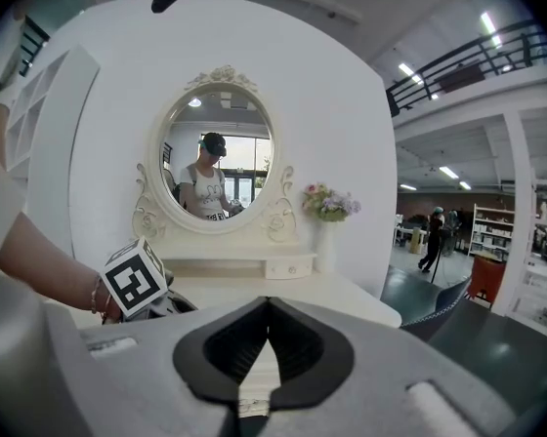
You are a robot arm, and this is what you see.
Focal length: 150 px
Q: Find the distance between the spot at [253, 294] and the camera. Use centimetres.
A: Approximately 39.5 centimetres
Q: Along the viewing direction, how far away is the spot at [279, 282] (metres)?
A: Approximately 0.470 metres
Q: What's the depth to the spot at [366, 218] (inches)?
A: Approximately 28.6 inches
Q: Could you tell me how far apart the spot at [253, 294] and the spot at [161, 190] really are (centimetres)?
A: Approximately 49.9 centimetres
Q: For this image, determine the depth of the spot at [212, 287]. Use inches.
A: Approximately 16.2 inches
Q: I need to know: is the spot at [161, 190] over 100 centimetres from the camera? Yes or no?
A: No
